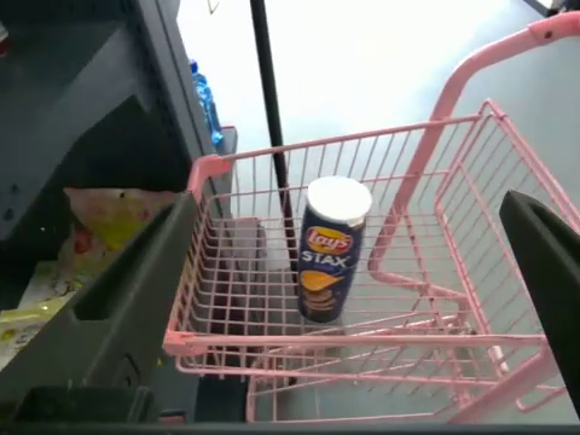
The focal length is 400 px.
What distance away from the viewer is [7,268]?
72.5 centimetres

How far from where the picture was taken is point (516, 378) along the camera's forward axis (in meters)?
0.368

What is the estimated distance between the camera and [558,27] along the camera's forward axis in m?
0.489

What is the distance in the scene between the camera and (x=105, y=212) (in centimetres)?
57.3

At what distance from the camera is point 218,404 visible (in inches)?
34.05

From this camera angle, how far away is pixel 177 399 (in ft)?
1.776

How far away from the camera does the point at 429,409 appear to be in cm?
87.9

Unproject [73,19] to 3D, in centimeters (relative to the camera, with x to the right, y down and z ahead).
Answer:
(-23.5, -21.5, 44.7)

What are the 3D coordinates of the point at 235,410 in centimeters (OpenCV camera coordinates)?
(-11.4, 40.7, 84.8)

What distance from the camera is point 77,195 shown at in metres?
0.571

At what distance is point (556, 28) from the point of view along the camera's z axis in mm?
490
